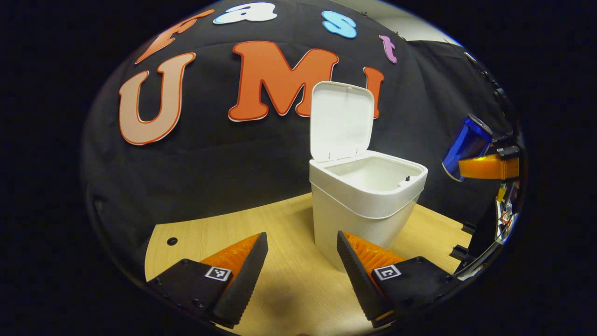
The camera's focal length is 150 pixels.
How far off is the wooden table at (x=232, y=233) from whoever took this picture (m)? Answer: 0.428 metres
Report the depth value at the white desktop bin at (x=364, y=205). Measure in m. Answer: 0.184 metres
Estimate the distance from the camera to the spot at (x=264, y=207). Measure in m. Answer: 0.576 metres
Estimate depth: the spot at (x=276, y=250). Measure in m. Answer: 0.389 metres
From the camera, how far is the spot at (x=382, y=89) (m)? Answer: 0.545 metres
